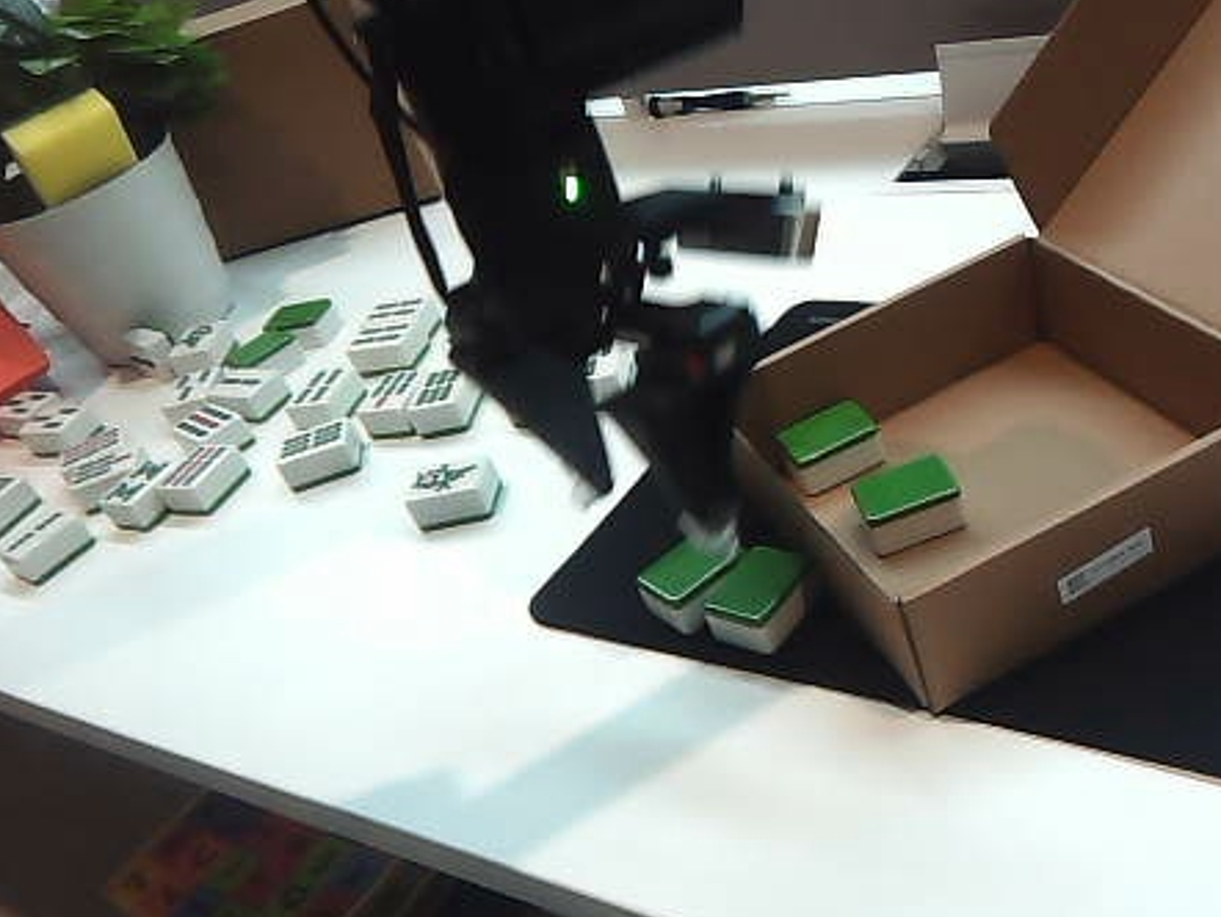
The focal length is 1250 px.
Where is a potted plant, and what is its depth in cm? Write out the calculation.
Location: (120, 249)
Endpoints: (51, 11), (59, 318)
Span in pixels = sqrt((59 - 51)^2 + (318 - 11)^2) = 307 px
Physical span ≈ 21.6 cm
Distance from the camera = focal length * physical span / span in pixels = 1250 * 21.6 / 307 = 87.9 cm
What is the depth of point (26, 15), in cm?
87.1
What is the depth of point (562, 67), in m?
0.41
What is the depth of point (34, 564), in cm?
75.6
